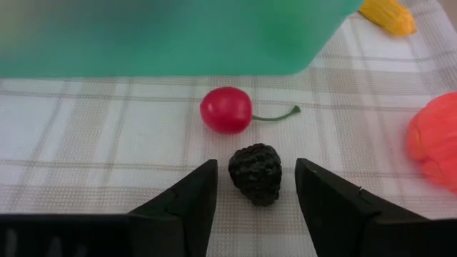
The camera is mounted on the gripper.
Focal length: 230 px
Measured at the fingertips, my distance to the blackberry near <255, 173> is 0.4 inches.
